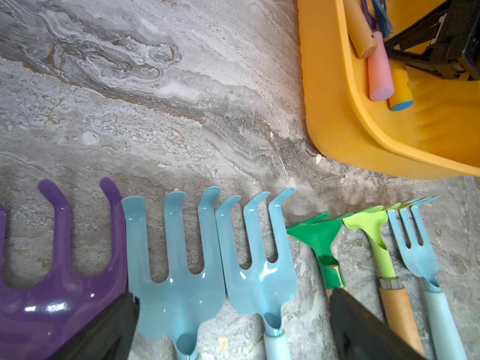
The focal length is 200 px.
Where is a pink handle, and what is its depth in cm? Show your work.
Pixel: (378, 63)
Opposite edges: (377, 31), (382, 100)
Span in the image = sqrt((382 - 377)^2 + (100 - 31)^2) = 69 px
Physical span: about 9.3 cm
Depth = focal length * physical span / span in the image = 200 * 9.3 / 69 = 27.0 cm
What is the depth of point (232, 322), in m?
0.154
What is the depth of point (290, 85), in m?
0.231
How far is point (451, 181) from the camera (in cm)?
31.3
